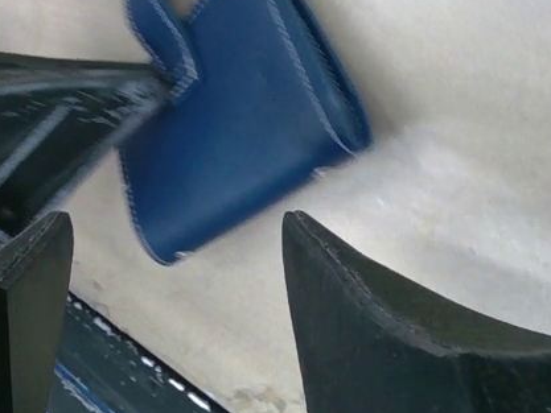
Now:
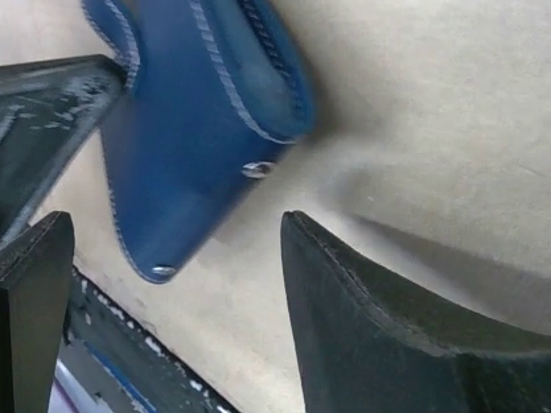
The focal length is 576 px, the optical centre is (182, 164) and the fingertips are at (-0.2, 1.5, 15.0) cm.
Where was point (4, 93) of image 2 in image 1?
[67, 86]
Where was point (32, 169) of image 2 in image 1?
[71, 157]
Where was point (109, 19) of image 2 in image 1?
[161, 33]
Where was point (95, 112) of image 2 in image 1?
[142, 115]
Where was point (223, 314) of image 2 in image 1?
[199, 295]
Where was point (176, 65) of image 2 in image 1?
[240, 82]
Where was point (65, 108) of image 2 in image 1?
[114, 107]
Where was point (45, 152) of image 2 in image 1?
[86, 143]
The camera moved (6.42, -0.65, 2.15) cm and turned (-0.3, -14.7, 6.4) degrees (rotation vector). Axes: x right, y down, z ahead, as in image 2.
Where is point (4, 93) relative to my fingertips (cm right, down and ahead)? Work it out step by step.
In image 1: (67, 86)
Lens distortion: small
With the camera's turn undone = (67, 86) rotated by (0.3, 14.7, -6.4) degrees = (208, 89)
Shift in x = 208 − 4 = 204 px
Pixels from centre = 208 − 182 = 26 px
Depth = (focal length × move right − pixels from centre × move ahead) / shift = (576 × 6.42 − 26 × 2.15) / 204 = (3697.92 − 55.9) / 204 = 3642.02 / 204 = 17.9 cm
Right of the camera = (x − centre x) × depth / focal length = (4 − 182) × 17.9 / 576 = -5.5 cm
Down from the camera = (y − centre y) × depth / focal length = (93 − 164) × 17.9 / 576 = -2.2 cm
Offset = (right, down, depth) − fingertips = (-5.5, -2.2, 17.9) − (-0.2, 1.5, 15.0) = (-5.3, -3.7, 2.9) cm
If I closed now, would that point be between the fingertips? no
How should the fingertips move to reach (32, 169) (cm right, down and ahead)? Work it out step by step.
In image 1: (71, 157)
Lens distortion: small
With the camera's turn undone = (71, 157) rotated by (0.3, 14.7, -6.4) degrees = (220, 158)
Shift in x = 220 − 32 = 188 px
Pixels from centre = 220 − 182 = 38 px
Depth = (focal length × move right − pixels from centre × move ahead) / shift = (576 × 6.42 − 38 × 2.15) / 188 = (3697.92 − 81.7) / 188 = 3616.22 / 188 = 19.2 cm
Right of the camera = (x − centre x) × depth / focal length = (32 − 182) × 19.2 / 576 = -5.0 cm
Down from the camera = (y − centre y) × depth / focal length = (169 − 164) × 19.2 / 576 = 0.2 cm
Offset = (right, down, depth) − fingertips = (-5.0, 0.2, 19.2) − (-0.2, 1.5, 15.0) = (-4.8, -1.3, 4.2) cm
If I closed now, would that point be between the fingertips? no
